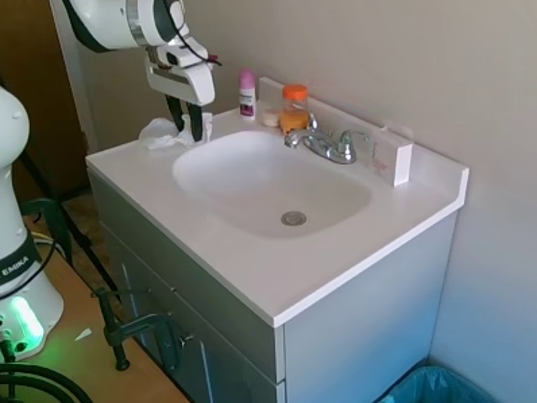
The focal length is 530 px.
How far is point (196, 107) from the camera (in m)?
1.08
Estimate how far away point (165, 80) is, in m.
1.09
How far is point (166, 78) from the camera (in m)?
1.09
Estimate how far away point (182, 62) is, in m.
0.99
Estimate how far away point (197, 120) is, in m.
1.10
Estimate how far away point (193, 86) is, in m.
1.02
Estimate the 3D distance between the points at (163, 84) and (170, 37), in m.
0.19
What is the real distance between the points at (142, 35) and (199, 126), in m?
0.24
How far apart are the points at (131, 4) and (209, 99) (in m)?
0.22
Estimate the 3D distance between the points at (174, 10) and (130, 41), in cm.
9.4
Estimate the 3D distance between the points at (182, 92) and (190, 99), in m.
0.03
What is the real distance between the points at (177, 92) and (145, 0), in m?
0.21
